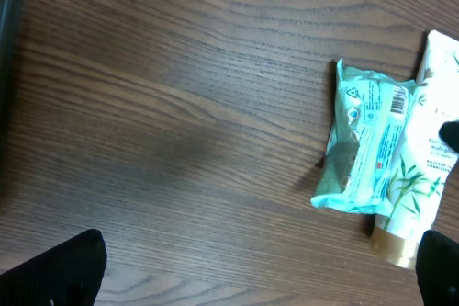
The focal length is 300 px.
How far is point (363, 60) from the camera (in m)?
0.26
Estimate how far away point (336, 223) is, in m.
0.29
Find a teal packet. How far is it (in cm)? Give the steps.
Location: (372, 95)
Opposite edges: (350, 212), (376, 72)
Size in the image = sqrt((376 - 350)^2 + (212 - 72)^2) = 142 px
Real size: about 12.3 cm
Distance from the camera = focal length * real size / size in the image = 300 * 12.3 / 142 = 26.0 cm
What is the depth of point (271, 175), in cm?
26.6
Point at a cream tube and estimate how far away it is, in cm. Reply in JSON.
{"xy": [455, 66], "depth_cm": 27.3}
